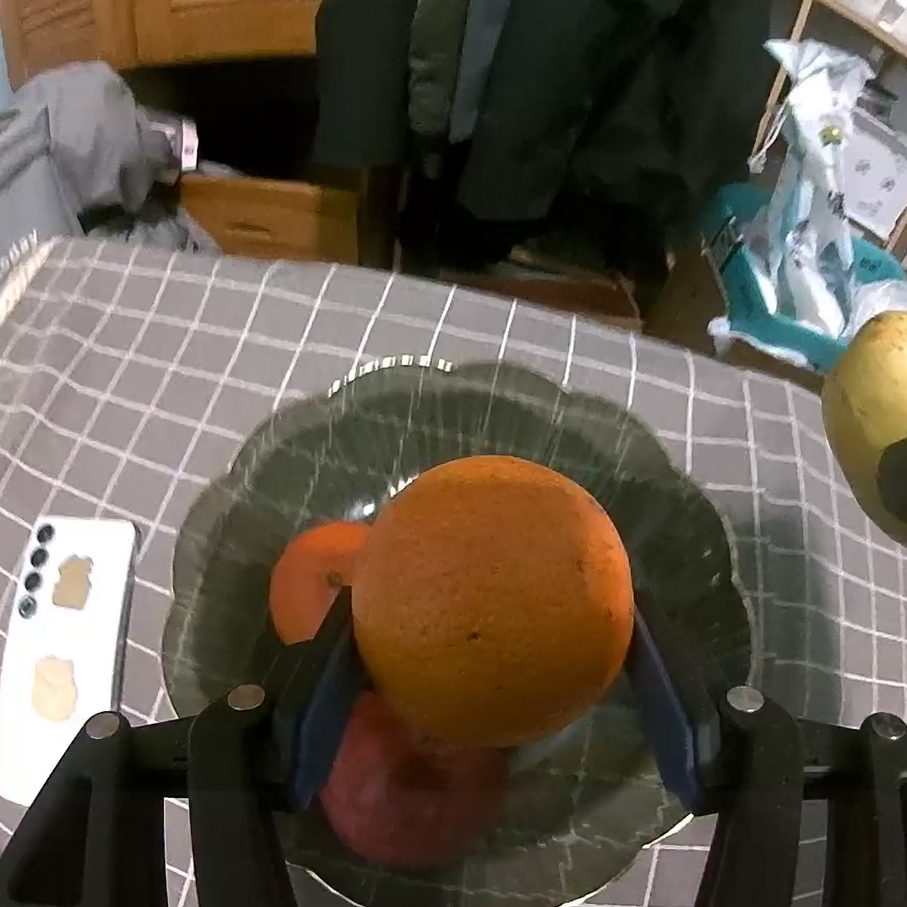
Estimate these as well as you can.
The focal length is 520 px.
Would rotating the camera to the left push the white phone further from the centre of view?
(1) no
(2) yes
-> 1
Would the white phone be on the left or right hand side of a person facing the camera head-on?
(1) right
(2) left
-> 1
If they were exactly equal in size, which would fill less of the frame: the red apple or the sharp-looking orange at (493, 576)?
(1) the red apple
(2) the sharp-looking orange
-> 1
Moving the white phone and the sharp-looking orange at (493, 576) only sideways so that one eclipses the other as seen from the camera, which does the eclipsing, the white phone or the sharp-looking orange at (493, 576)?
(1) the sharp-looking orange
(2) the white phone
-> 1
